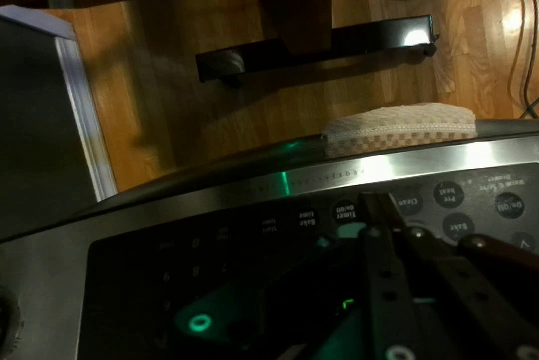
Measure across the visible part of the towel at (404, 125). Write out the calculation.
True size ≈ 15.8 cm
Edges: (324, 137), (475, 116)
Size in pixels = √((475 - 324)² + (137 - 116)²) = 152 px
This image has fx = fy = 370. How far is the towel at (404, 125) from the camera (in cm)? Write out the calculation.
Depth = focal length × true size / size in pixels = 370 × 15.8 / 152 = 38.5 cm
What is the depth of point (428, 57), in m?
1.058
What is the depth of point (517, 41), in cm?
103.5
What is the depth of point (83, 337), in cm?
23.3
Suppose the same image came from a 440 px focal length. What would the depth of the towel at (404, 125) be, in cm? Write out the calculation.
Depth = focal length × true size / size in pixels = 440 × 15.8 / 152 = 45.7 cm
